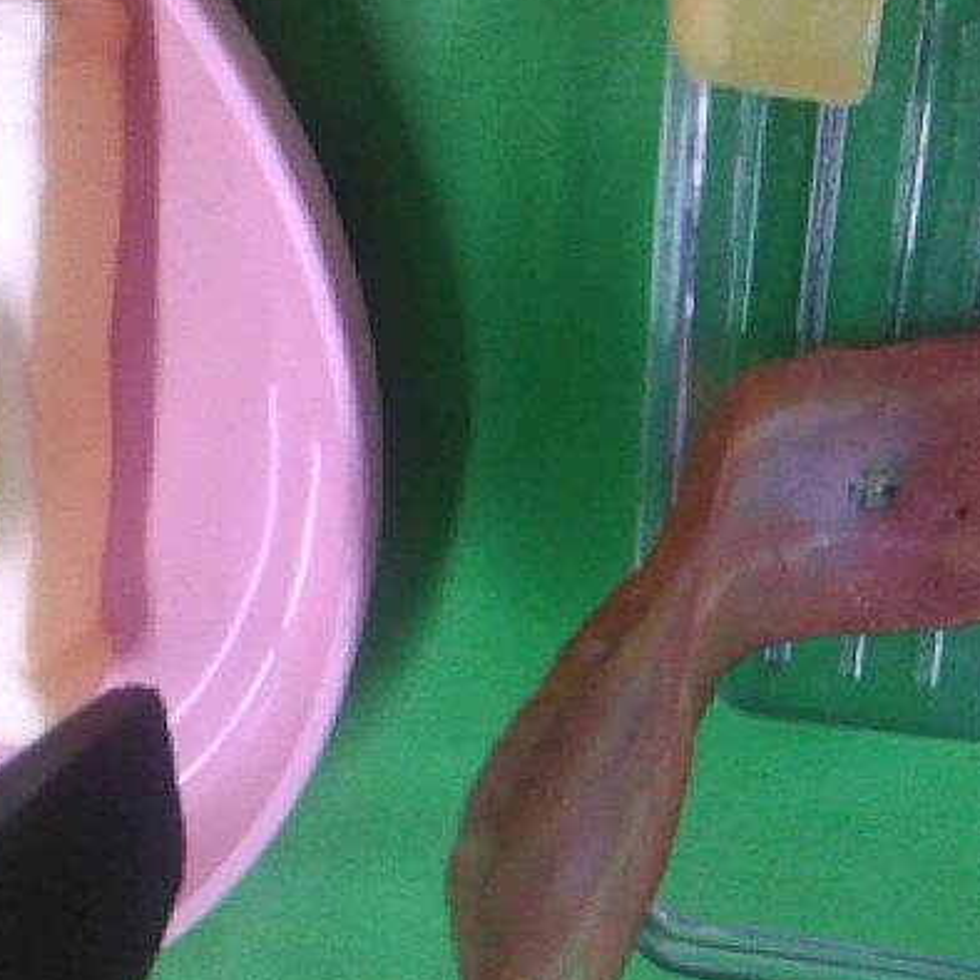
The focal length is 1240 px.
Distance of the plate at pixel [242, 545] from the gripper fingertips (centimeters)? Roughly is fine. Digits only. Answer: 9
